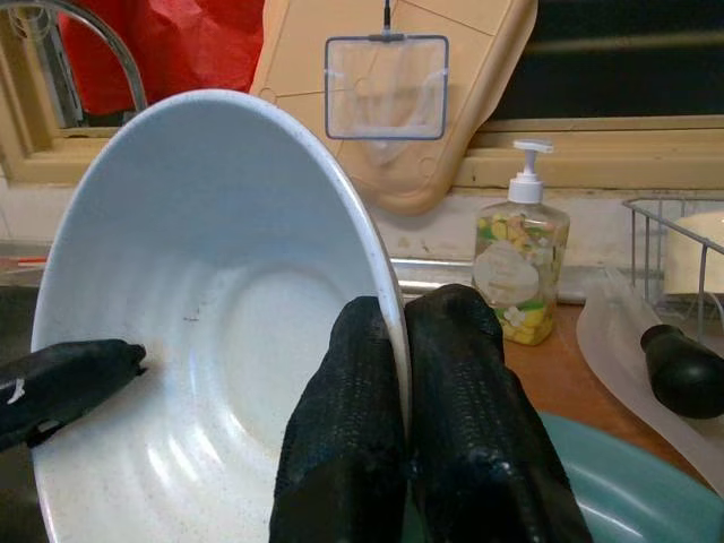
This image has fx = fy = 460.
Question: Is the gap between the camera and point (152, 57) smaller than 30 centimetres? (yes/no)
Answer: no

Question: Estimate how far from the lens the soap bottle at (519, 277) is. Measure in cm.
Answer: about 40.2 centimetres

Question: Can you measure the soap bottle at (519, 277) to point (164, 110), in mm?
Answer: about 346 millimetres

